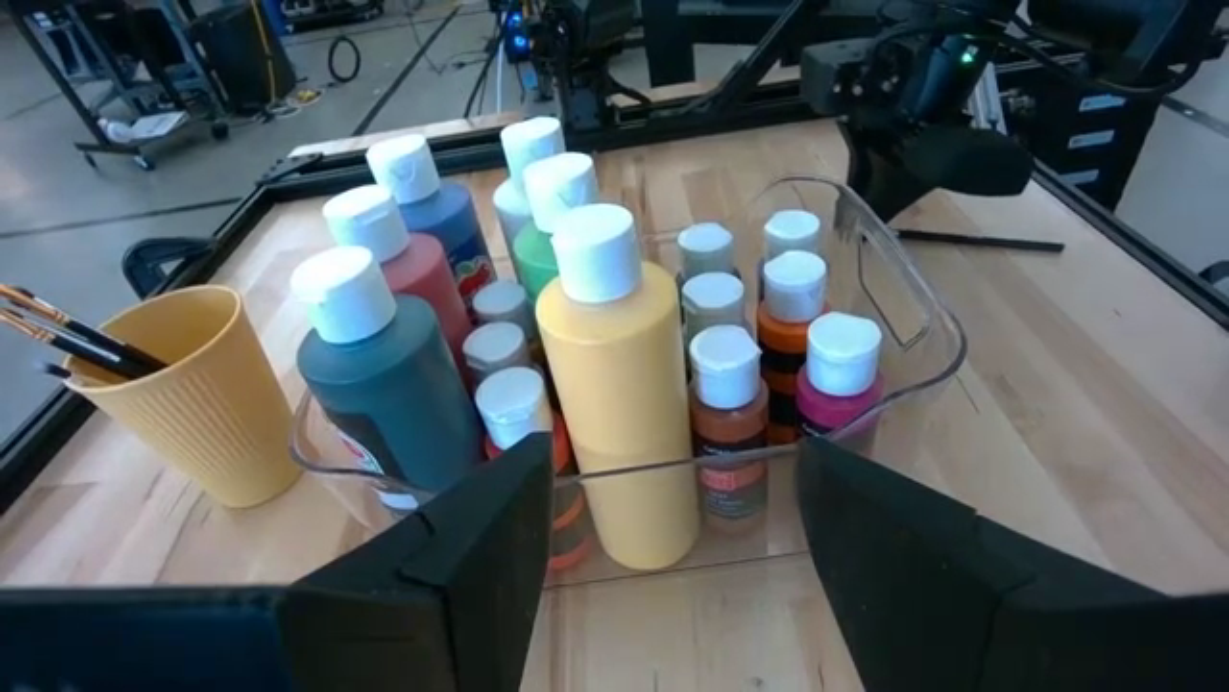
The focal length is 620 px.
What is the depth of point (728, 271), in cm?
30.1
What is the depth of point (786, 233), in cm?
29.6
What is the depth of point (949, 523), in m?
0.07
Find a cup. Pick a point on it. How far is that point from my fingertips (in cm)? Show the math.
Where the fingertips would meet: at (677, 460), depth ≈ 11.0 cm
Cup: at (202, 410), depth ≈ 30.2 cm
Ahead = object depth − fingertip depth = 30.2 − 11.0 = 19.2 cm
Right of the fingertips ≈ -21.4 cm
Down from the fingertips ≈ 1.0 cm
Total distance = √(ahead² + right² + down²) = √(19.2² + (-21.4)² + 1.0²) = 28.8 cm
